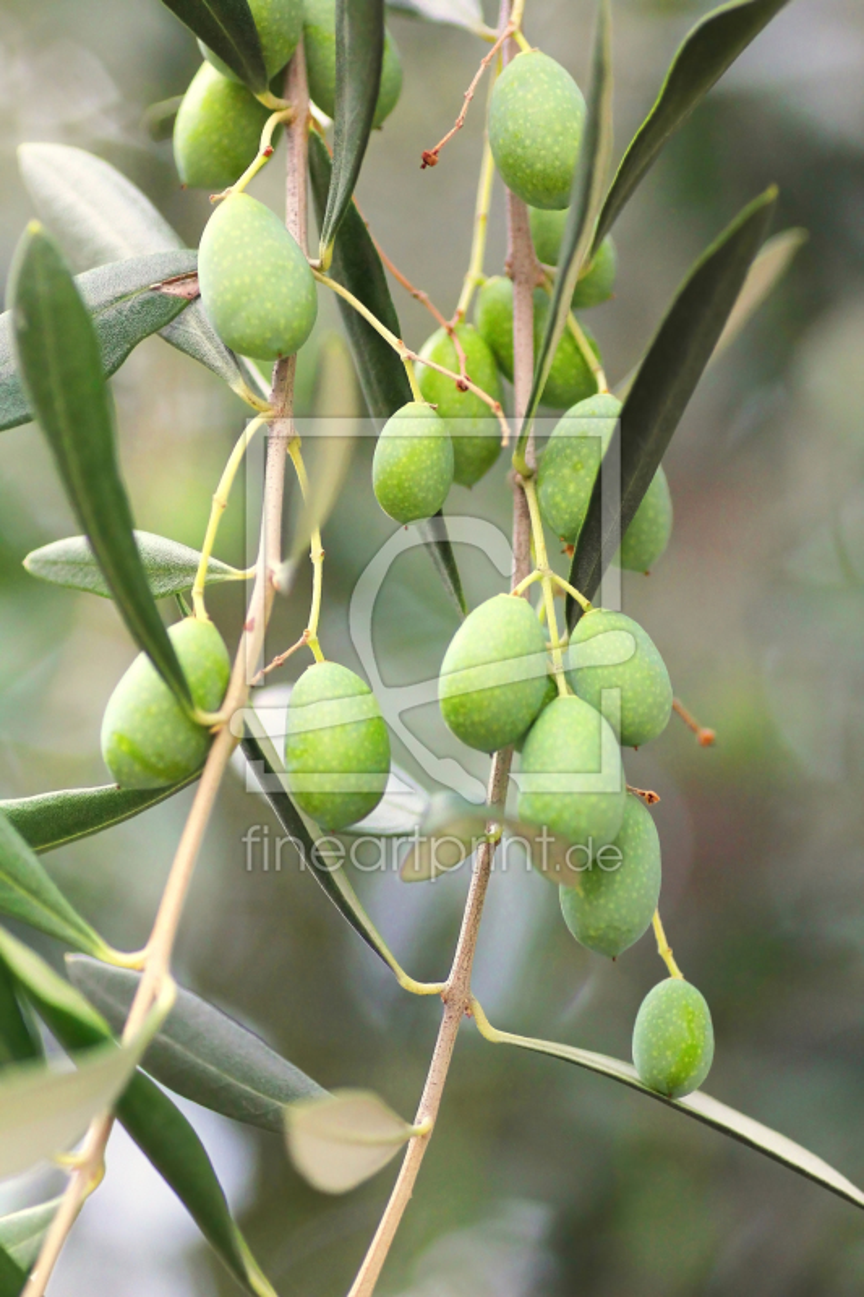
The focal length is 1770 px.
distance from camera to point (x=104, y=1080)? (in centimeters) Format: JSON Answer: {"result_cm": 18.1}
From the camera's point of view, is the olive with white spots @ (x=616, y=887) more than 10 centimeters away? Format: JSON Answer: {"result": true}
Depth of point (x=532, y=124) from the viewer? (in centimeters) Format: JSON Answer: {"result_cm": 24.6}
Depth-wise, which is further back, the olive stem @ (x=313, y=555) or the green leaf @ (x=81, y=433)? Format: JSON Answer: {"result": "olive stem"}
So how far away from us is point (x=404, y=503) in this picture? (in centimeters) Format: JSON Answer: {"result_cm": 24.2}
